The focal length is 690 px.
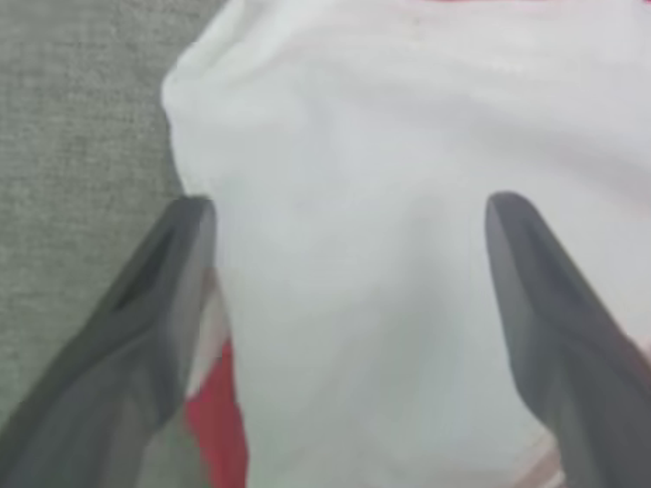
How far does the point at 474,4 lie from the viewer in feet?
0.464

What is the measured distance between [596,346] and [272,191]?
75 millimetres

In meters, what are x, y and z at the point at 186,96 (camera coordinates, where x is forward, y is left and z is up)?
(0.134, 0.027, 0.029)

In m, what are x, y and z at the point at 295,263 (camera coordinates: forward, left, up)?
(0.135, 0.006, -0.003)

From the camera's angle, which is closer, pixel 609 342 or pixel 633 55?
pixel 609 342

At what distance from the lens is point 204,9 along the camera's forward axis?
0.471 ft

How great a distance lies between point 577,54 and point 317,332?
0.080 m

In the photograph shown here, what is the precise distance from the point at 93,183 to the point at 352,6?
63 millimetres

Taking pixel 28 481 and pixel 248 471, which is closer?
pixel 28 481

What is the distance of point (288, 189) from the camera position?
0.135 m

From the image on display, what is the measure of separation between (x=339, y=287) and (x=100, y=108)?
0.196ft

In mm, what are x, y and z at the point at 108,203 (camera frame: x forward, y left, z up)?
(140, 43, 8)

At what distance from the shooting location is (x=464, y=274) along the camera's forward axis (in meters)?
0.141

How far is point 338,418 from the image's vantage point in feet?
0.455

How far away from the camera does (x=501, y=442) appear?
14.5 cm

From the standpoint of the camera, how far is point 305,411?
0.451 ft

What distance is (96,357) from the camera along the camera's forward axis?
0.077 meters

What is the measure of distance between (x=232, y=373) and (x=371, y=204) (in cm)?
4.2

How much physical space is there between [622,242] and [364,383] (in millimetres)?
66

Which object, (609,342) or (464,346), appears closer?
(609,342)

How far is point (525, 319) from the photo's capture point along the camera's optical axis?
0.085 meters
